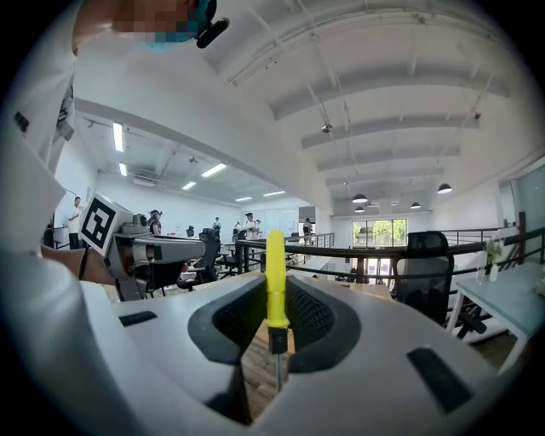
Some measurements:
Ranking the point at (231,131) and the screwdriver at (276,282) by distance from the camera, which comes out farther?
point at (231,131)

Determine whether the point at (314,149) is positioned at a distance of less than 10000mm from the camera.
yes

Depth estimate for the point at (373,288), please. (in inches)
29.1

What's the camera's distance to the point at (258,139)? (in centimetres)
217.2

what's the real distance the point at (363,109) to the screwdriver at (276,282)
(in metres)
3.720

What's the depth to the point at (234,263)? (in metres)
2.516

